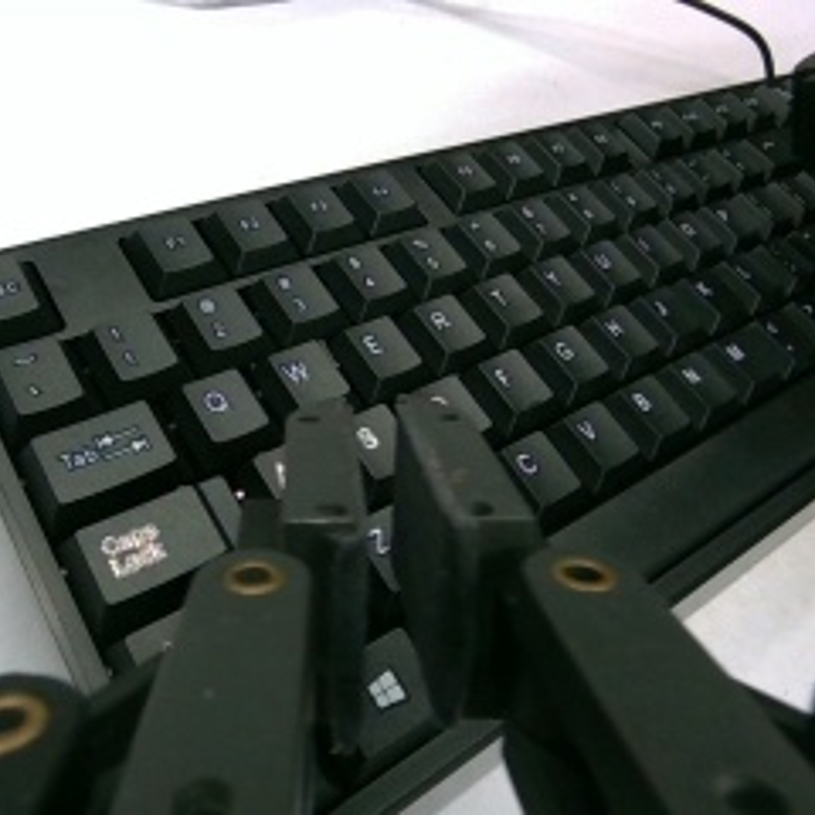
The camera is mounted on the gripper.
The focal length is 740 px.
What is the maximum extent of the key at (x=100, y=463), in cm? Approx. 2.5 cm.
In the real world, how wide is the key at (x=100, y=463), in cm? Approx. 1.7 cm.
